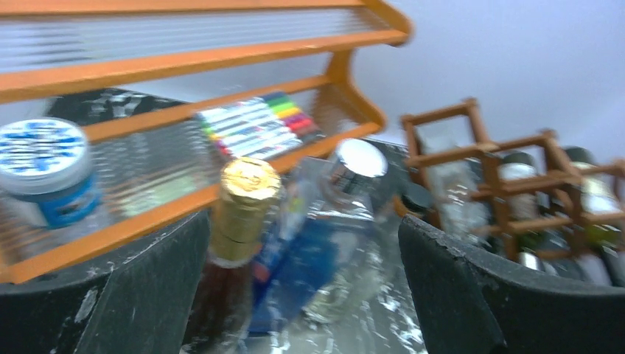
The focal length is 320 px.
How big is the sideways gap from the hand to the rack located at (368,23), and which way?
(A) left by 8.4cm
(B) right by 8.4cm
B
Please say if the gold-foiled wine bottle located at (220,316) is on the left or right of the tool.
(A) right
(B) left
B
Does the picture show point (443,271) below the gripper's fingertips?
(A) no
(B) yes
B
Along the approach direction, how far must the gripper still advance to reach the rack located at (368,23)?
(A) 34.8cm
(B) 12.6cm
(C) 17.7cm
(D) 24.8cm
A
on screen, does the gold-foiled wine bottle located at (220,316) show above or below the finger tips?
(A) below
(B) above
A
